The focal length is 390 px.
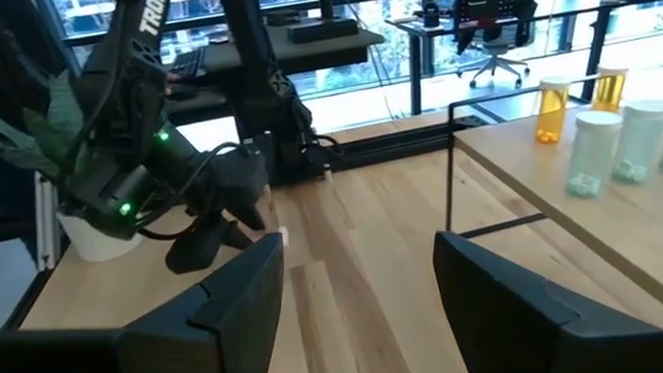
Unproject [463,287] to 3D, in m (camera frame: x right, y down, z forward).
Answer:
(0.030, 0.023, 0.088)

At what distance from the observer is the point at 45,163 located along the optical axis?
1.534 ft

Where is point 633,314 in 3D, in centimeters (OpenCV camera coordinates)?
(28.9, 12.3, 37.6)

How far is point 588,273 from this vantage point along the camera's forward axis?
42.6 centimetres

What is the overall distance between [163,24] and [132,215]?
0.603ft

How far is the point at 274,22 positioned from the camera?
51.12 inches

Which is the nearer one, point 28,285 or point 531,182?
point 531,182

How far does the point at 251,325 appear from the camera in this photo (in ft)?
0.246

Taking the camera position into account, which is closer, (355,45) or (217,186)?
(217,186)

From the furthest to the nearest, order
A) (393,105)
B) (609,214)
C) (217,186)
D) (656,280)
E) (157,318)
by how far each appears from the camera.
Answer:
(393,105) → (217,186) → (609,214) → (656,280) → (157,318)

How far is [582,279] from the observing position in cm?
42.0

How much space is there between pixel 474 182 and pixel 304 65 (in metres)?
0.571

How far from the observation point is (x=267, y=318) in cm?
8.6

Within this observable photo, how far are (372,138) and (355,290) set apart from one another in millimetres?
396

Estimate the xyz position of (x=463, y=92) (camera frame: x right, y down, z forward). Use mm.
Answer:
(1144, -821, 3397)

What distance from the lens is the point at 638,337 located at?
4.6 cm

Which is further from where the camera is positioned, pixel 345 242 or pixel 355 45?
pixel 355 45

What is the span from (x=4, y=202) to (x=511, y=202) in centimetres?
81.7

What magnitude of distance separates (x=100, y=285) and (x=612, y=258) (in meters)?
0.543

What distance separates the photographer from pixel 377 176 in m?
0.666

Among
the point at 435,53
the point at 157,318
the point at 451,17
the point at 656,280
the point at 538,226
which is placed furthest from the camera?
the point at 435,53

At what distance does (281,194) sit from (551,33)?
375.2 centimetres

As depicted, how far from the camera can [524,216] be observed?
1.719 ft
